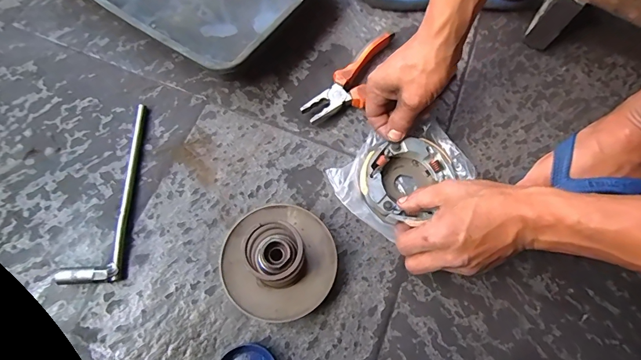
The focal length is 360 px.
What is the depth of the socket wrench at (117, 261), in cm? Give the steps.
Edge pixels: (145, 106), (57, 284)
Physical size across the line of sight ≈ 22.7 cm
Size in pixels = √((145 - 57)² + (284 - 106)²) = 199 px
Depth = focal length × physical size / size in pixels = 360 × 22.7 / 199 = 41.1 cm
